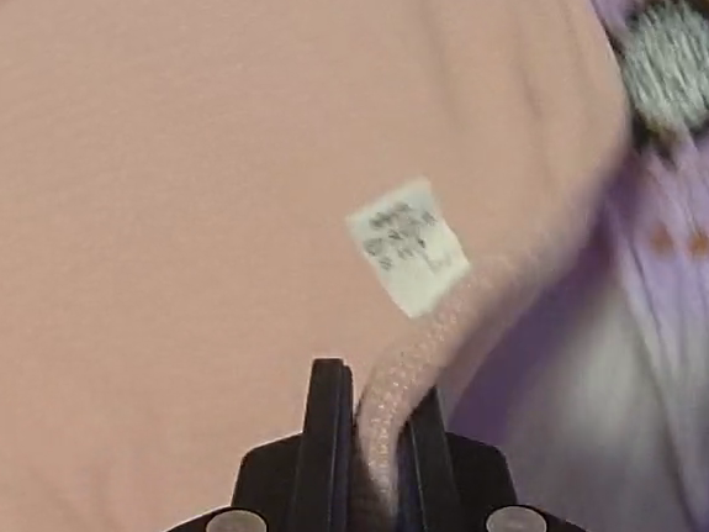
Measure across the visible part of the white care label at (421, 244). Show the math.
Actual size ≈ 2.2 cm
Endpoints: (375, 271), (451, 228)
Apparent size = √((451 − 375)² + (271 − 228)²) = 87 px
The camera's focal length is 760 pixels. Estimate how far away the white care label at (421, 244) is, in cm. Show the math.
Distance from the camera = focal length × actual size ÷ apparent size = 760 × 2.2 ÷ 87 = 19.2 cm
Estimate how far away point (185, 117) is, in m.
0.247
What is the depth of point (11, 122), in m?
0.291
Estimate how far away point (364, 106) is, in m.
0.215
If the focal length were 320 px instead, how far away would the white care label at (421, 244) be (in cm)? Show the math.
Distance from the camera = focal length × actual size ÷ apparent size = 320 × 2.2 ÷ 87 = 8.1 cm
